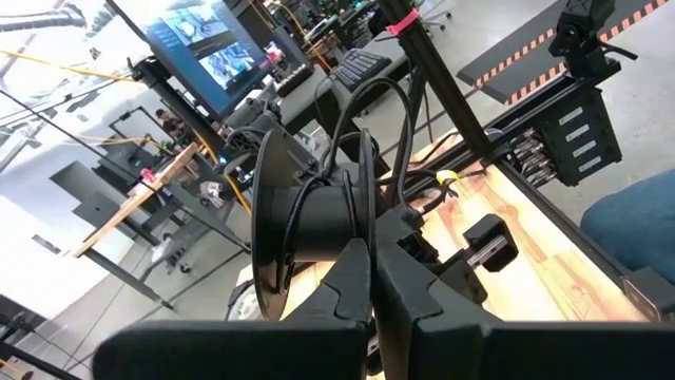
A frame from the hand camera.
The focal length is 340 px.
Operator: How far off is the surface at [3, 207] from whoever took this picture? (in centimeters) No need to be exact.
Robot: about 453 centimeters
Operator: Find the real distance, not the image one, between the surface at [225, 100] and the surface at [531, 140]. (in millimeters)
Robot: about 835 millimeters
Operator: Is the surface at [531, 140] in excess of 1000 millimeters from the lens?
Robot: no
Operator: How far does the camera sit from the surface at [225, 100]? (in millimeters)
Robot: about 1037 millimeters
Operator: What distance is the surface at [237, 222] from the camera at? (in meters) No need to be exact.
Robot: about 3.33 meters
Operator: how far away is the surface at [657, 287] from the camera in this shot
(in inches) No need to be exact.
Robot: about 13 inches
